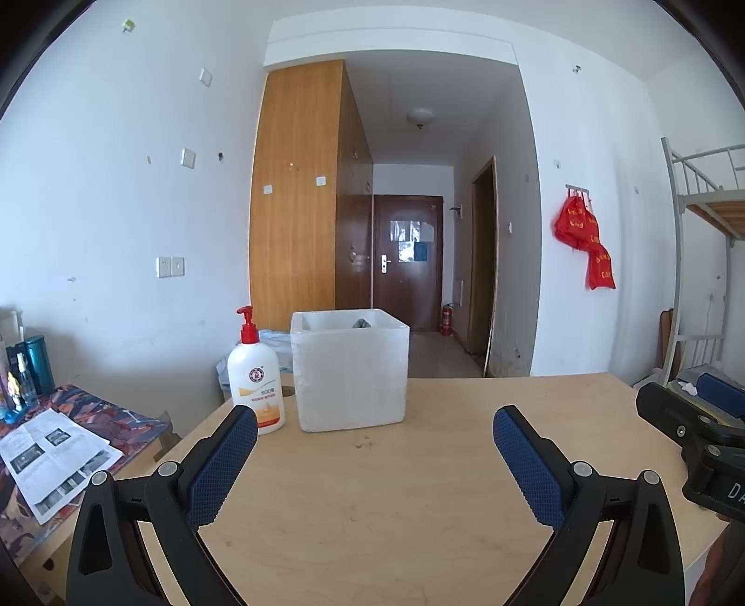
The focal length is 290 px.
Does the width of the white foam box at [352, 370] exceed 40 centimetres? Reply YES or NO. NO
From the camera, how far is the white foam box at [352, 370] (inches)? 15.9 inches
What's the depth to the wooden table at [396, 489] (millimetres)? 294 millimetres
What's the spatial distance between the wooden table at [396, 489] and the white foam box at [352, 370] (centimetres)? 17.6 centimetres
